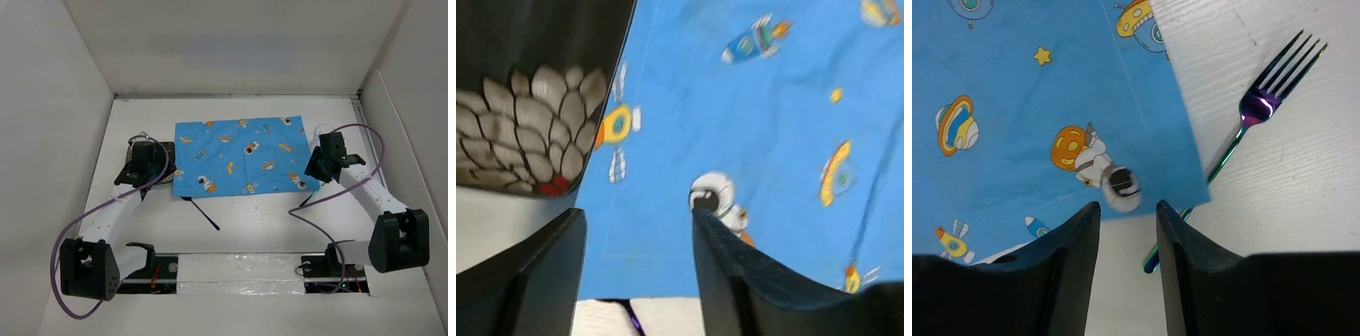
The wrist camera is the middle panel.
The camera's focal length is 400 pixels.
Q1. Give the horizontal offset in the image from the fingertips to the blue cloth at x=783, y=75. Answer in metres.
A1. 0.102 m right

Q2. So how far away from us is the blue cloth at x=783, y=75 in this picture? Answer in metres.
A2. about 0.289 m

